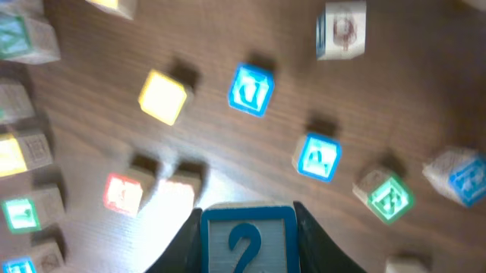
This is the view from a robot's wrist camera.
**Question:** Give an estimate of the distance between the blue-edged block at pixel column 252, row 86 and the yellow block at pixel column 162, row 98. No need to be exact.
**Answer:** 3in.

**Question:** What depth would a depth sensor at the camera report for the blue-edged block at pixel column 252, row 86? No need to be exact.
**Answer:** 8in.

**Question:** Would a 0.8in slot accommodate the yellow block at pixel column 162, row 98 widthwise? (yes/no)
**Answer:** No.

